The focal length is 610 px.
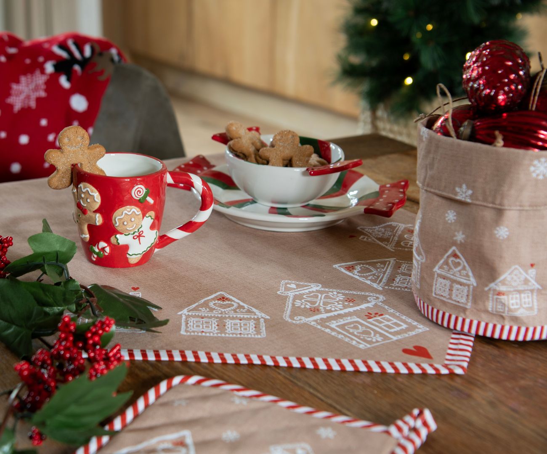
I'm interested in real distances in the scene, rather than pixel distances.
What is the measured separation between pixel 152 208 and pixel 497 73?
1.15ft

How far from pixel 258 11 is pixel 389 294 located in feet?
10.7

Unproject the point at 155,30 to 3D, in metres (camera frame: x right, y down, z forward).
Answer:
(-0.85, -1.41, 4.38)

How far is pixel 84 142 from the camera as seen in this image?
614 millimetres

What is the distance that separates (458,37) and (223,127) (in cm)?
201

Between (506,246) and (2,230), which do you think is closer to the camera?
(506,246)

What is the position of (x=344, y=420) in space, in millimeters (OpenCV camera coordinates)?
(48, 131, 415)

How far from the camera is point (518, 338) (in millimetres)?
525

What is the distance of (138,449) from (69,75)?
1.17m

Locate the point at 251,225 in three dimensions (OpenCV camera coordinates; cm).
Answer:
(-3, 0, 76)

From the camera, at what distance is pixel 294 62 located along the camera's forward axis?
11.4 feet

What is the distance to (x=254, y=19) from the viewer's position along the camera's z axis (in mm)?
3633

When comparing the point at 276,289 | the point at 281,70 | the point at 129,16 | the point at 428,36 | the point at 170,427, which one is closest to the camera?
the point at 170,427

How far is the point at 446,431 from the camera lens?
1.37 feet

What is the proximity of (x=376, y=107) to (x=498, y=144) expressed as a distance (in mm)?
1880

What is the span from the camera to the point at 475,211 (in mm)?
500

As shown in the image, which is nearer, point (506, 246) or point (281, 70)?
point (506, 246)

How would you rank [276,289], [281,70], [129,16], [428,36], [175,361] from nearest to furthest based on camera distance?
1. [175,361]
2. [276,289]
3. [428,36]
4. [281,70]
5. [129,16]

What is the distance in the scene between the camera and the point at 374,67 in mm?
2230

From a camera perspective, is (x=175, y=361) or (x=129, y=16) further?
(x=129, y=16)

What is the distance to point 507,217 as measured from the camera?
49 cm

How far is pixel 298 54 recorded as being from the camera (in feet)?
11.2

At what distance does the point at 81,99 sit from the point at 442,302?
107 centimetres
